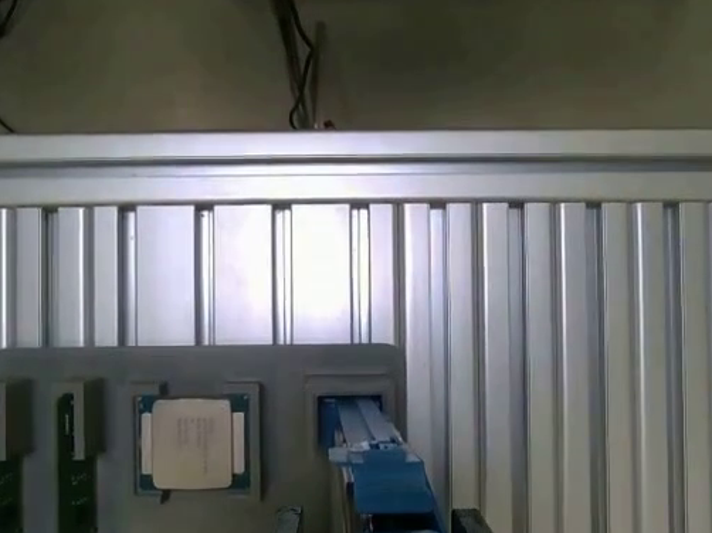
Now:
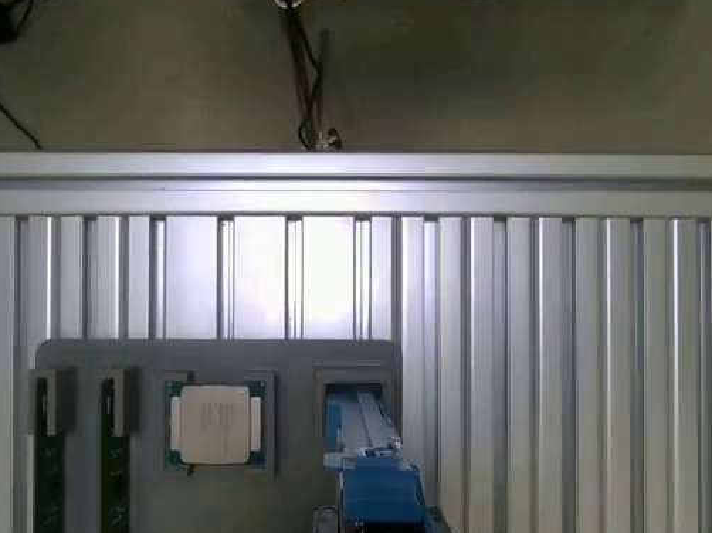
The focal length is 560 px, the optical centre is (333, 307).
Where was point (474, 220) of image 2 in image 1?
[486, 206]
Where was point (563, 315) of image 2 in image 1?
[590, 313]
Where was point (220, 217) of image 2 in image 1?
[198, 207]
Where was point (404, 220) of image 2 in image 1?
[407, 207]
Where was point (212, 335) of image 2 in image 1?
[190, 341]
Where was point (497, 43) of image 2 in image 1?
[498, 33]
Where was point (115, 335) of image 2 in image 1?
[80, 342]
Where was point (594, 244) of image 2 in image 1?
[623, 231]
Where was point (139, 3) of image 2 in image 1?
out of view
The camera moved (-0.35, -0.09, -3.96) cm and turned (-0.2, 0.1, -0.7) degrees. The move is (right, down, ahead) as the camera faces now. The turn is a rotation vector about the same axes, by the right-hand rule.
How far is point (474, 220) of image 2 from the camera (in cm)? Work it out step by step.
Match in image 1: (486, 206)
Lens distortion: small
Without the rotation = (486, 206) rotated by (0.2, -0.1, 0.7) degrees = (486, 206)
Disparity in y = 206 − 220 = -14 px
Pixels from centre = 206 − 307 = -101 px
Depth = (focal length × move down − pixels from centre × move ahead) ÷ disparity = (560 × (-0.09) − (-101) × (-3.96)) ÷ (-14) = (-50.4 − 399.96) ÷ (-14) = -450.36 ÷ (-14) = 32.2 cm
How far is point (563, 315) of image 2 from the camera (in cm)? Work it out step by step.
Match in image 1: (590, 313)
Lens distortion: small
Without the rotation = (590, 313) rotated by (0.2, -0.1, 0.7) degrees = (589, 314)
Disparity in x = 589 − 563 = 26 px
Pixels from centre = 589 − 333 = 256 px
Depth = (focal length × move right − pixels from centre × move ahead) ÷ disparity = (560 × (-0.35) − 256 × (-3.96)) ÷ 26 = (-196 − (-1013.76)) ÷ 26 = 817.76 ÷ 26 = 31.5 cm
